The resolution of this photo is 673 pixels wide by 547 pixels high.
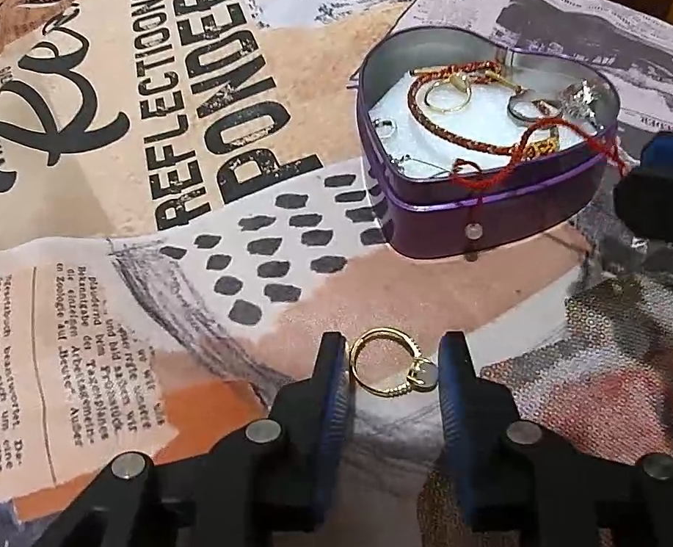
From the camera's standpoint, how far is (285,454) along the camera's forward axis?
8.0 cm

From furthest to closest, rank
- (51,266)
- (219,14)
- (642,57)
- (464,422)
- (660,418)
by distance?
(219,14) → (642,57) → (51,266) → (660,418) → (464,422)

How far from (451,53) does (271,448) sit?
0.166 m

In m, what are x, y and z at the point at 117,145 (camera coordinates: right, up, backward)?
(-0.107, 0.058, -0.192)

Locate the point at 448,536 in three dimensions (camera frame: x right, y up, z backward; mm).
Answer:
(24, -63, -92)

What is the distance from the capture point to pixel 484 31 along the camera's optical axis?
0.218 metres

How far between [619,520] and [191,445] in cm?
9.1

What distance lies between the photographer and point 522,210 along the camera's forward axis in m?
0.133

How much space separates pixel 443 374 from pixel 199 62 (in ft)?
0.685

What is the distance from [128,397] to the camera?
108mm

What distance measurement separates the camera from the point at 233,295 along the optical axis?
147 mm

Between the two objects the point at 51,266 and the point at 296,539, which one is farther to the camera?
the point at 51,266

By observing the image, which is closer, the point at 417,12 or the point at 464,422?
the point at 464,422

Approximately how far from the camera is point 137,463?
74 mm

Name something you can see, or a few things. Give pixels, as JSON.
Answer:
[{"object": "gold ring", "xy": [393, 372]}]

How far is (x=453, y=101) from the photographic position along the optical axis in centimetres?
15.6

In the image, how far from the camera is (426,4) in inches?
9.38

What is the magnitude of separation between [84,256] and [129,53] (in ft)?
0.495
